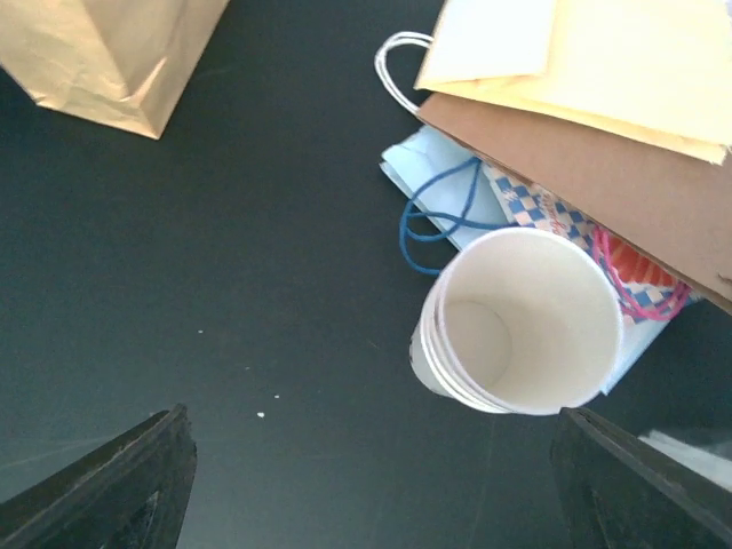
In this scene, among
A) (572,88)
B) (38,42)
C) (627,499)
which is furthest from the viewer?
(572,88)

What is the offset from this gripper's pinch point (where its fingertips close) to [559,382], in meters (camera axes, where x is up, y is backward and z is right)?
(-0.021, -0.129, 0.097)

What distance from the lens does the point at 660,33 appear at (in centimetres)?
40.8

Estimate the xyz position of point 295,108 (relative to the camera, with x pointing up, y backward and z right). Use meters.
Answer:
(0.156, -0.414, -0.061)

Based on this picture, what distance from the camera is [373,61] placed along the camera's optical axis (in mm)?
438

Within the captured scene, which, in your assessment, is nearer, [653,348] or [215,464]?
[215,464]

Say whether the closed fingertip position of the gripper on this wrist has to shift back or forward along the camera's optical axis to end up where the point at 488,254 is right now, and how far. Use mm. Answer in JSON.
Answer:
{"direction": "forward", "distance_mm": 138}

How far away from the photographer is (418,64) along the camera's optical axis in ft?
1.44

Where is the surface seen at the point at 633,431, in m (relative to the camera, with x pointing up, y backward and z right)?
(-0.124, -0.353, 0.216)

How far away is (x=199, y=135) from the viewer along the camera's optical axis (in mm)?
398

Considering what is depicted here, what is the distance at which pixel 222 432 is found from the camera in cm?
33.0

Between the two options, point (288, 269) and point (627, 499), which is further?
point (288, 269)

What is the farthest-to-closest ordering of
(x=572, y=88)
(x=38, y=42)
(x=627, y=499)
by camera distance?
(x=572, y=88)
(x=38, y=42)
(x=627, y=499)

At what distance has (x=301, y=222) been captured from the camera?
382mm

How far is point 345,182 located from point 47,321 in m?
0.26

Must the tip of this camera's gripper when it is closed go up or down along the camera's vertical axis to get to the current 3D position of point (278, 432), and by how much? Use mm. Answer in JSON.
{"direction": "down", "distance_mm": 84}

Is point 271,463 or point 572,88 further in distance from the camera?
point 572,88

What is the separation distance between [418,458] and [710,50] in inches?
17.20

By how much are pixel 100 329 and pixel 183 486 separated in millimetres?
301

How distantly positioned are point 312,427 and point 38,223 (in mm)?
278

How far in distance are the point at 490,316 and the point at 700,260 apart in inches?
6.90

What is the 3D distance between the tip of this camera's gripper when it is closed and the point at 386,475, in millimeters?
261

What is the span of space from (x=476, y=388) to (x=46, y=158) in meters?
0.40

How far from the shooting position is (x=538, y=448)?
34.4 centimetres

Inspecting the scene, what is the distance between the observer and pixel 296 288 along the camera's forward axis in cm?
36.5

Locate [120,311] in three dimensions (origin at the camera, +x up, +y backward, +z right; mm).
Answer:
(-28, -349, -189)

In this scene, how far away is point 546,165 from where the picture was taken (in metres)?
0.36
